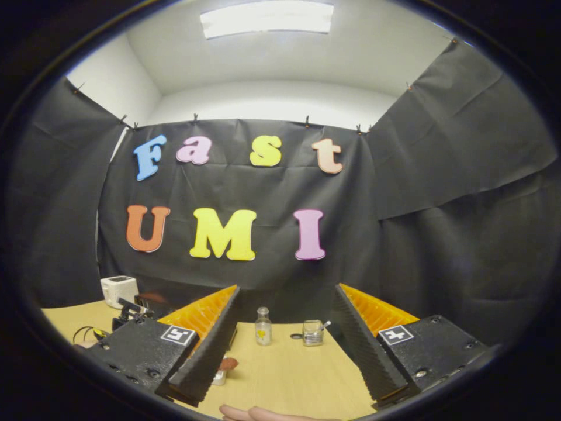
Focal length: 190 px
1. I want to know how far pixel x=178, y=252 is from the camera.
Approx. 90.2 centimeters
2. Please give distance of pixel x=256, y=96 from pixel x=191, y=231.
Approx. 177.8 centimeters
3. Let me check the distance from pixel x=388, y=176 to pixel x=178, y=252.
Approx. 126.1 centimeters
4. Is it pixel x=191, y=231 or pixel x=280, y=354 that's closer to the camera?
Pixel x=280, y=354
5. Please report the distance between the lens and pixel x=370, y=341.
Approx. 6.6 centimeters
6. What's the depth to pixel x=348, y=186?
Approx. 106.7 centimeters
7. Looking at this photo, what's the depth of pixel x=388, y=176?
Approx. 90.6 centimeters
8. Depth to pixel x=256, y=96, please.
Approx. 172.9 centimeters
